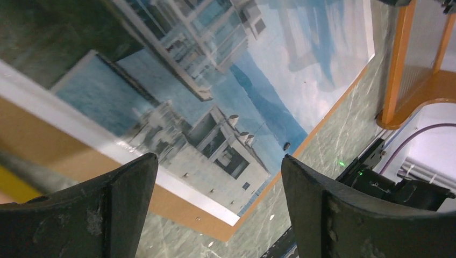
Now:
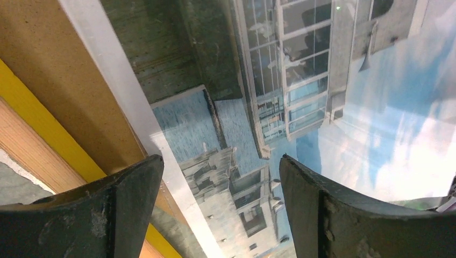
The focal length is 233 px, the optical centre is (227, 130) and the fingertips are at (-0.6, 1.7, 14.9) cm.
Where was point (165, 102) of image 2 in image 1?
[63, 82]
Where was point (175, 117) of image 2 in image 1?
[84, 94]
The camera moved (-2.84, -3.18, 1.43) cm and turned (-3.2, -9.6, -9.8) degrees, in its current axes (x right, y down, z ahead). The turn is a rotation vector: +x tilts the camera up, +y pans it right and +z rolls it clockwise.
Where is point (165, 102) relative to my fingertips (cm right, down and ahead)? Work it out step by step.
Same point in image 1: (63, 82)
Lens distortion: small
Without the rotation = (63, 82) rotated by (3.2, 9.6, 9.8) degrees = (124, 51)
Parallax in y = 51 - 102 = -51 px
Pixels from centre = 51 - 130 = -79 px
Depth = (focal length * move down - pixels from centre * move ahead) / parallax = (233 * (-3.18) - (-79) * 1.43) / (-51) = (-740.94 - (-112.97)) / (-51) = -627.97 / (-51) = 12.3 cm
Right of the camera = (x - centre x) * depth / focal length = (165 - 227) * 12.3 / 233 = -3.3 cm
Down from the camera = (y - centre y) * depth / focal length = (102 - 130) * 12.3 / 233 = -1.5 cm
Offset = (right, down, depth) - fingertips = (-3.3, -1.5, 12.3) - (-0.6, 1.7, 14.9) = (-2.7, -3.2, -2.6) cm
Between the fingers? no
